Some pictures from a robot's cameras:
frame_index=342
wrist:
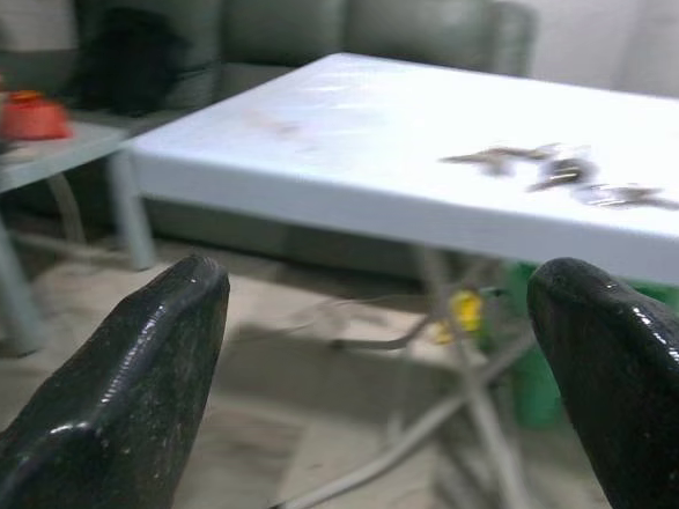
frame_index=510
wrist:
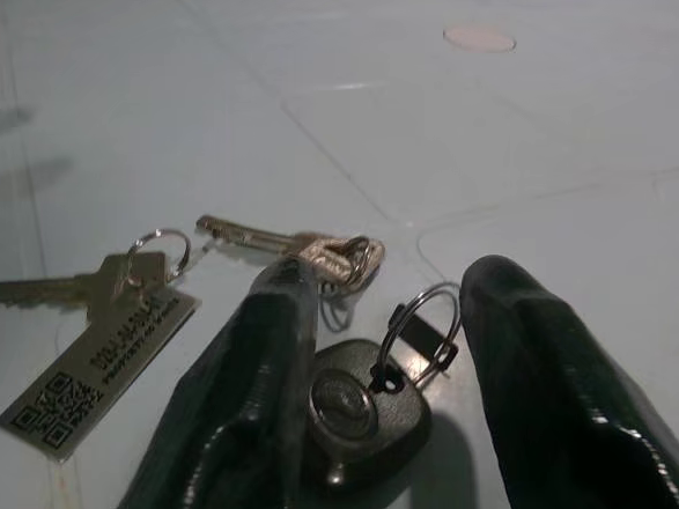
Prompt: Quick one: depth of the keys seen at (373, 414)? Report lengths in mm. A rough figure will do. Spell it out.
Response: One hundred millimetres

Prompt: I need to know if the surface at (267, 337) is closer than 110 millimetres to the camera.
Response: Yes

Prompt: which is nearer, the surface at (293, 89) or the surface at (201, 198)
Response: The surface at (201, 198)

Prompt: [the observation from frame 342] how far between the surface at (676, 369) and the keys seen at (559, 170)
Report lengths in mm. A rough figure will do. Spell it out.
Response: Four hundred millimetres

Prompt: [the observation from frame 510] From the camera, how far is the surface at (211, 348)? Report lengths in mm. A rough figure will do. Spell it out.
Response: Seventy-three millimetres

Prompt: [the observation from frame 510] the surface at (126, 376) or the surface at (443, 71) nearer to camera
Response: The surface at (126, 376)

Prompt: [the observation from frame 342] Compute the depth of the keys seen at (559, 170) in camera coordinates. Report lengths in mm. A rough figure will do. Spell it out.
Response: Four hundred nineteen millimetres

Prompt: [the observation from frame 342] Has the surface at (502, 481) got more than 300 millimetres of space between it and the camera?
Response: Yes

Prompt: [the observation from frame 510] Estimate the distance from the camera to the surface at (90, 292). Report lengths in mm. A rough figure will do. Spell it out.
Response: One hundred thirty-five millimetres

